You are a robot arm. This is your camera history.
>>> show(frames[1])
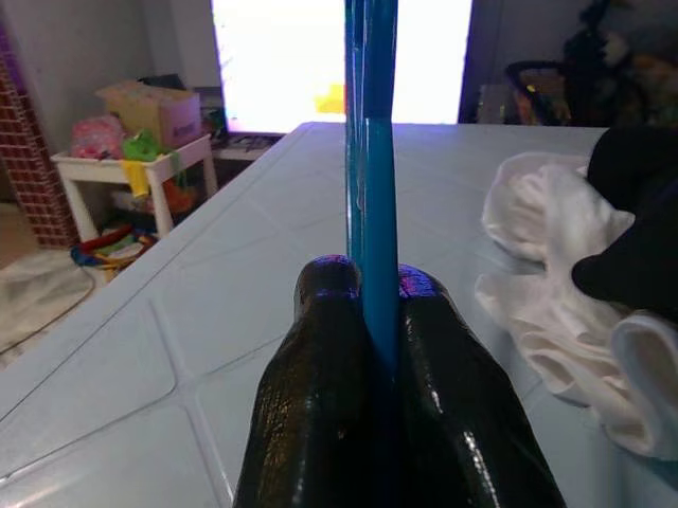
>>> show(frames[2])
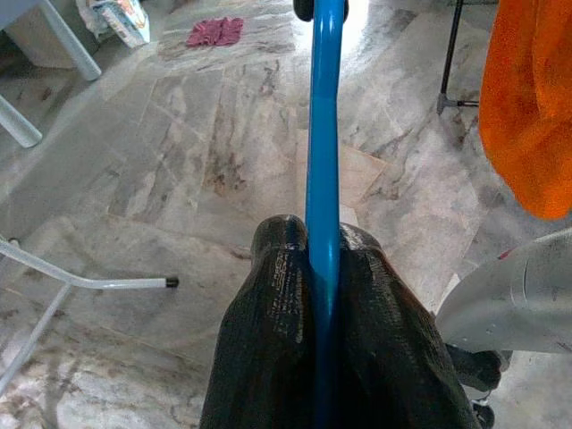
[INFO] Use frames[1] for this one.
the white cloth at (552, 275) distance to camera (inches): 9
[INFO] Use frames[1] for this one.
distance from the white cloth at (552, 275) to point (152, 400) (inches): 8
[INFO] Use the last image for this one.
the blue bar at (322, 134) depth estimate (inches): 4
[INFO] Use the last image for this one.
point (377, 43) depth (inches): 57
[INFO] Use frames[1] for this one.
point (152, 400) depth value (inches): 8
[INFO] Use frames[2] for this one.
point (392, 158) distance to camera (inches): 43
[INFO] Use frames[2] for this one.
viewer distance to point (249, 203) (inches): 42
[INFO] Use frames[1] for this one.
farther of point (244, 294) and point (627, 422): point (244, 294)
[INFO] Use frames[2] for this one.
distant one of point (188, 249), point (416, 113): point (416, 113)
